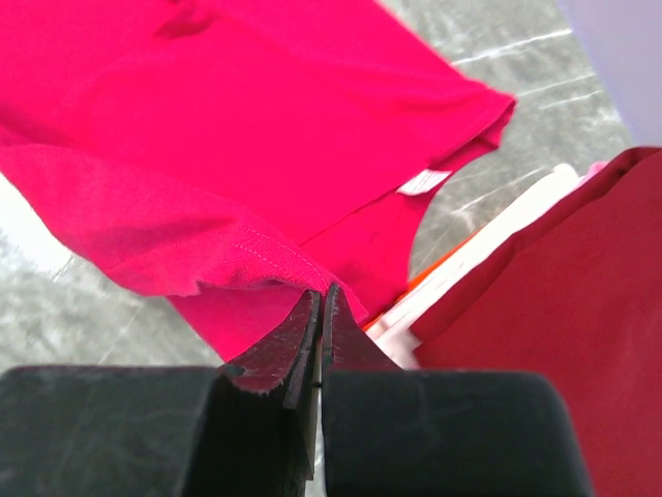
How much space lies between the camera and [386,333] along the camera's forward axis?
263 mm

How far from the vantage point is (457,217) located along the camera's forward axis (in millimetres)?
343

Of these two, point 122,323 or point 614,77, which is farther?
point 614,77

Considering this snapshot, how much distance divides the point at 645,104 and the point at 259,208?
35.9cm

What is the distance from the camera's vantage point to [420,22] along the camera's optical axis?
1.109ft

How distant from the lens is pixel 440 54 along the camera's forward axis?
13.44 inches

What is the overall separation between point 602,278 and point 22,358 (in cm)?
37.7

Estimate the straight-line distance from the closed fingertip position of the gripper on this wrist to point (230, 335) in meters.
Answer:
0.114

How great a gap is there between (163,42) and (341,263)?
0.657 ft

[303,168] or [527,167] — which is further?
[527,167]

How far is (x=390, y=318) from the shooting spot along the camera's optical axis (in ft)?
0.910

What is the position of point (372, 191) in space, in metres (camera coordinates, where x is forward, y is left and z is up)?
(0.315, -0.026, 0.043)

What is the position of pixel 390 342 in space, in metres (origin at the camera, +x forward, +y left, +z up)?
(0.258, -0.032, -0.061)

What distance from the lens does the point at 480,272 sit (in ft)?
0.802

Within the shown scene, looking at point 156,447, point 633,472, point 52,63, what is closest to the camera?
point 156,447

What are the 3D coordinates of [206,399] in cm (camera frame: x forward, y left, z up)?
(3.3, 1.1, -1.2)

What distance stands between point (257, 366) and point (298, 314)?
0.118 ft

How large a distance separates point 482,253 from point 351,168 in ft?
0.380

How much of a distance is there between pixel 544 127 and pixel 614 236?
149mm

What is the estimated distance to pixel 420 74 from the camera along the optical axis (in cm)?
32.1

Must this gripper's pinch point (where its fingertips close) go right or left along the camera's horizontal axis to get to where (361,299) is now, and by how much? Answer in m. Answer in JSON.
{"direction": "right", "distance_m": 0.022}

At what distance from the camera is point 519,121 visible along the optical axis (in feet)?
1.180

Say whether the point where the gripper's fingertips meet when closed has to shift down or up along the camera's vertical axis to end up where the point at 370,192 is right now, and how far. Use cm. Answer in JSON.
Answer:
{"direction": "up", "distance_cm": 6.0}

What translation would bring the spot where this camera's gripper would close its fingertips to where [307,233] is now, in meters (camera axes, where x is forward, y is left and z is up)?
(0.154, 0.018, 0.028)

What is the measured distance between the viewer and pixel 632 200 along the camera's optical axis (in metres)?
0.259

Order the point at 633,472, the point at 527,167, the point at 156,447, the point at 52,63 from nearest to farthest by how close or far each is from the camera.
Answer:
the point at 156,447, the point at 633,472, the point at 52,63, the point at 527,167

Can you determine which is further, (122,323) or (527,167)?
(527,167)
